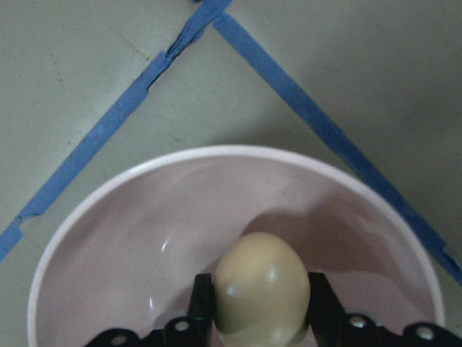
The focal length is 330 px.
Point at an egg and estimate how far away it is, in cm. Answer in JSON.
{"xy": [260, 281], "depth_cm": 13.4}
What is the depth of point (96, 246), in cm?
14.4
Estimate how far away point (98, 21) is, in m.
0.164
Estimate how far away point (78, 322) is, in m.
0.146
